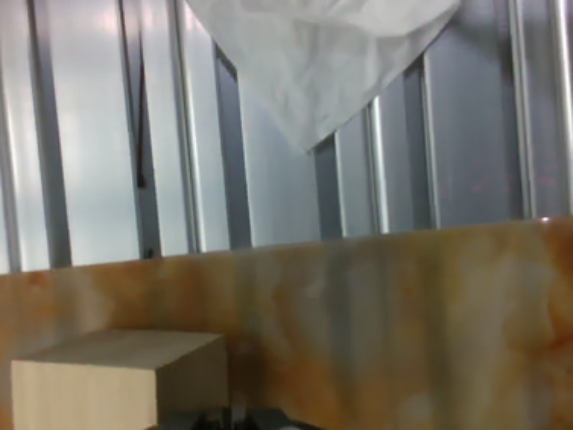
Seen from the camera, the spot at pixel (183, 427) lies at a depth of 5.4 inches.
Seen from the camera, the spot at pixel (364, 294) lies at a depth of 11.7 inches.
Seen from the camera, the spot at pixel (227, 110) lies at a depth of 11.7 inches.
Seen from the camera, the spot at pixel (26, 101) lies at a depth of 11.5 inches.
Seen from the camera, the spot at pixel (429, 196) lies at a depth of 11.8 inches.
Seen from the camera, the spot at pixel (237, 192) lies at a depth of 11.7 inches.
